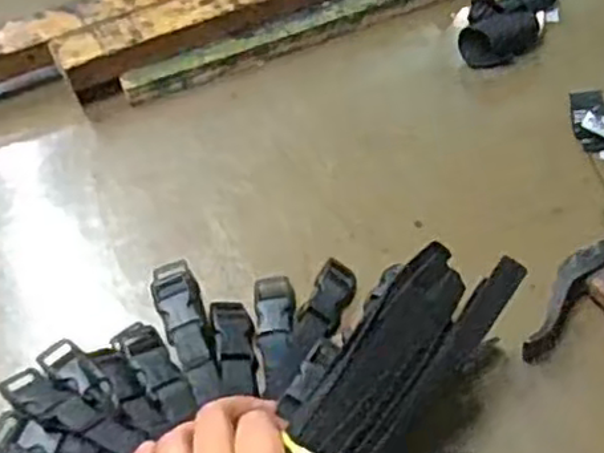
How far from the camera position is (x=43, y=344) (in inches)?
19.92

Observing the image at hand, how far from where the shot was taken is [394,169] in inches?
22.75

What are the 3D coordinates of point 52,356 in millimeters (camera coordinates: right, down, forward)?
(-135, 71, 496)

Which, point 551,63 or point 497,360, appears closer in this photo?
point 497,360

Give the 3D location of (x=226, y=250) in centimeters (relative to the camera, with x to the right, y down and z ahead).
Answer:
(-4.6, 1.4, 54.4)

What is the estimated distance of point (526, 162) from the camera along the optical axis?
568 millimetres

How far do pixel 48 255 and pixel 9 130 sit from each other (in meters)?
0.131

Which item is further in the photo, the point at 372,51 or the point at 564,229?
the point at 372,51

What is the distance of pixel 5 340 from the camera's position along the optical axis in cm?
51.1

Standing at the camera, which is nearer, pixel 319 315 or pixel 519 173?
pixel 319 315

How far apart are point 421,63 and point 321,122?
10.3 centimetres

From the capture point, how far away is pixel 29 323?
1.699ft

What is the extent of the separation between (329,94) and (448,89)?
3.62 inches

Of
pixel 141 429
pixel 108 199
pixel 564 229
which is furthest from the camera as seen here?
pixel 108 199

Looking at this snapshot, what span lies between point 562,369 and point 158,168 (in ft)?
1.021

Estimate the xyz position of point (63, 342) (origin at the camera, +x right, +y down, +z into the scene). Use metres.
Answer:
(-0.132, 0.064, 0.503)

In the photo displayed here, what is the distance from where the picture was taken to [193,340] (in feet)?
1.563

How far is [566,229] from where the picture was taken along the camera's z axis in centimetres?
52.7

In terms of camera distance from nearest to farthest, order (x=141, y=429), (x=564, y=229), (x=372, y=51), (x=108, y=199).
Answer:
(x=141, y=429) → (x=564, y=229) → (x=108, y=199) → (x=372, y=51)

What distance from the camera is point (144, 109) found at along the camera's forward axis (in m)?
0.639

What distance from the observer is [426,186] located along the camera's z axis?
566 mm

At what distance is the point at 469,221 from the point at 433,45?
0.591ft

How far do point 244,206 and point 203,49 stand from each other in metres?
0.150
